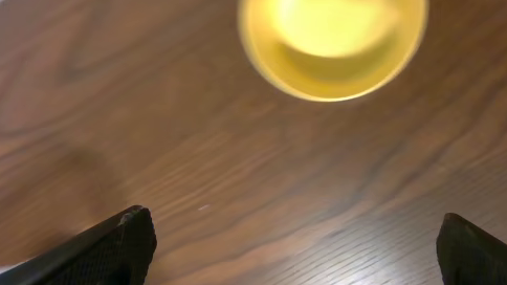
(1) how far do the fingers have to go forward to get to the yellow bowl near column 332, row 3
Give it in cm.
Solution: 20 cm
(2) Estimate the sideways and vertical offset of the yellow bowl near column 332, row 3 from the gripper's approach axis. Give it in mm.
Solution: 31 mm right and 40 mm up
